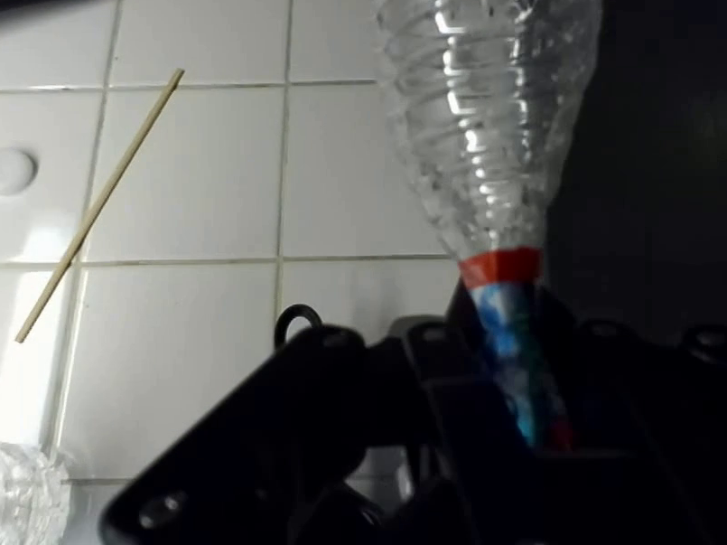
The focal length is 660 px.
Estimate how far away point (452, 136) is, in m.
0.14
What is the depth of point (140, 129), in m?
0.41
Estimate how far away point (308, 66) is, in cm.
41.7
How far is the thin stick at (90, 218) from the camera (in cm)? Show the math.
Real size ≈ 18.6 cm
Edges: (17, 341), (180, 69)
Apparent size = sqrt((180 - 17)^2 + (341 - 69)^2) = 317 px
Depth = focal length * real size / apparent size = 660 * 18.6 / 317 = 38.7 cm
